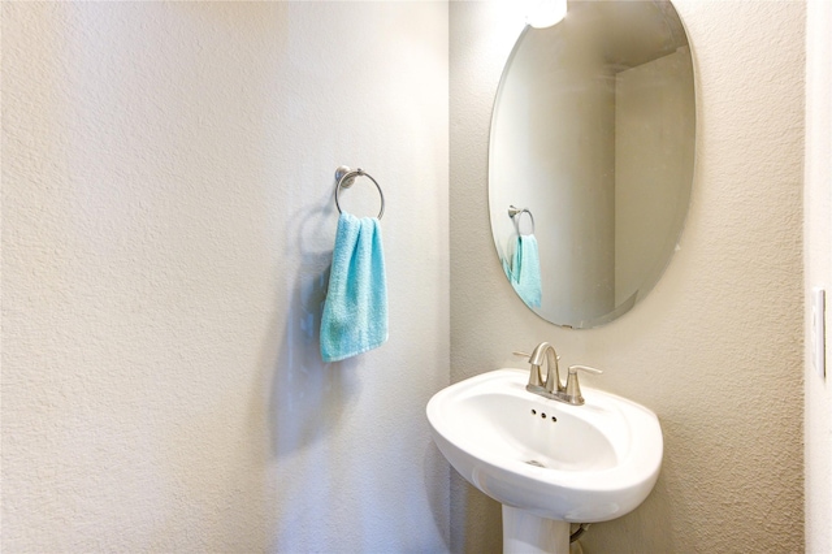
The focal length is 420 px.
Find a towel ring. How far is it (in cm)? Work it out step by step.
Location: (350, 180)
Edge pixels: (336, 172), (384, 203)
Size in the image = √((384 - 336)² + (203 - 172)²) = 57 px
Actual size ≈ 13.9 cm
Distance = focal length · actual size / size in the image = 420 · 13.9 / 57 = 102.4 cm
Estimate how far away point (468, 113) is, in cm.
123.6
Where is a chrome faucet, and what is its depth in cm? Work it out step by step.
Location: (554, 376)
Edge pixels: (514, 353), (583, 398)
Size in the image = √((583 - 514)² + (398 - 353)²) = 82 px
Actual size ≈ 18.9 cm
Distance = focal length · actual size / size in the image = 420 · 18.9 / 82 = 96.8 cm
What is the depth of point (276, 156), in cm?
94.5
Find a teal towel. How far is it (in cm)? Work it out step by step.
Location: (355, 291)
Edge pixels: (349, 356), (363, 217)
Size in the image = √((363 - 349)² + (356 - 217)²) = 140 px
Actual size ≈ 32.3 cm
Distance = focal length · actual size / size in the image = 420 · 32.3 / 140 = 96.9 cm
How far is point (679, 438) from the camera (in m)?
0.858
